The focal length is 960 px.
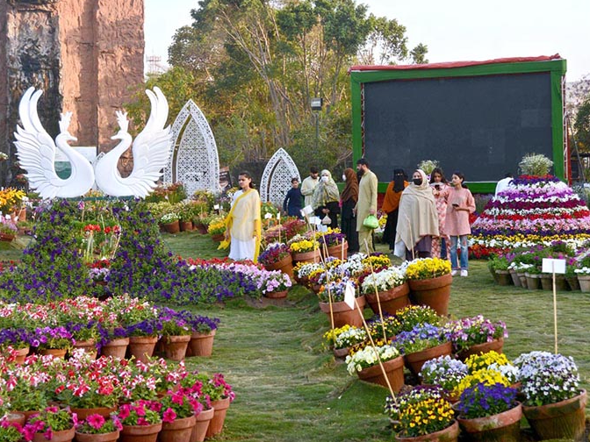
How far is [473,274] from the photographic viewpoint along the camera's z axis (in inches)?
594

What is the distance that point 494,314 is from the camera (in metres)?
10.9

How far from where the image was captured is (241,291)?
1259 cm

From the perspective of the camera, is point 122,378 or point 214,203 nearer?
point 122,378

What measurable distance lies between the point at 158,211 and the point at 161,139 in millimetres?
11814

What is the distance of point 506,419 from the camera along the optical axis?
5.26 metres

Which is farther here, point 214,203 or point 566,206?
point 214,203

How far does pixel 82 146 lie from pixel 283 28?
10547 mm

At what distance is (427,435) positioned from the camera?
17.0 feet

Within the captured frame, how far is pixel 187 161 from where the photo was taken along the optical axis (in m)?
29.6

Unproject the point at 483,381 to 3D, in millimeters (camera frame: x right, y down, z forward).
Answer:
(1108, 948, 5645)

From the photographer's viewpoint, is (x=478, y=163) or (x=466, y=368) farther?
(x=478, y=163)

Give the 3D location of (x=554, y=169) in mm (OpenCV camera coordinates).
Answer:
(5983, -1184, 22113)

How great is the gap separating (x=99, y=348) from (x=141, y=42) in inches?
1476

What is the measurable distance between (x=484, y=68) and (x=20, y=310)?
15807 millimetres

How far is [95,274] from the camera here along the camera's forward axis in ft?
44.3

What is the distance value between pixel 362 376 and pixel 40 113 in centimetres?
3655

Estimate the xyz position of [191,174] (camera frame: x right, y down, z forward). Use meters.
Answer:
(-3.17, -1.44, 29.58)

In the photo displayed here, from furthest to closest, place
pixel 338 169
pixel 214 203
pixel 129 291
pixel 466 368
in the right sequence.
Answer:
pixel 338 169 > pixel 214 203 > pixel 129 291 > pixel 466 368

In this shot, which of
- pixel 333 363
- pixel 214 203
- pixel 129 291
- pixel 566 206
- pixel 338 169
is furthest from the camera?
pixel 338 169

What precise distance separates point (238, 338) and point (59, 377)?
401 centimetres

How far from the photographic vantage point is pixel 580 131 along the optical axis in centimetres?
4555

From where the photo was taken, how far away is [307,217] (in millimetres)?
13296
